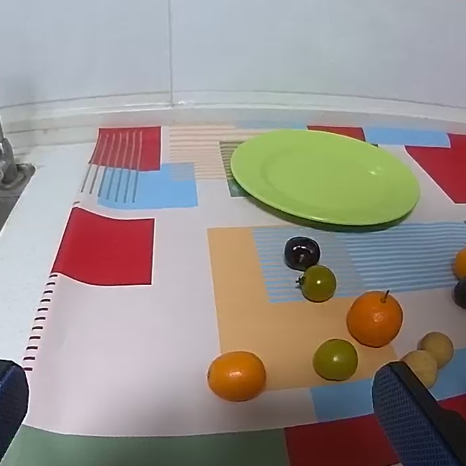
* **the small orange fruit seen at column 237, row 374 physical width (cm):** 3
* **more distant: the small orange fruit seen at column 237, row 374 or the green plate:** green plate
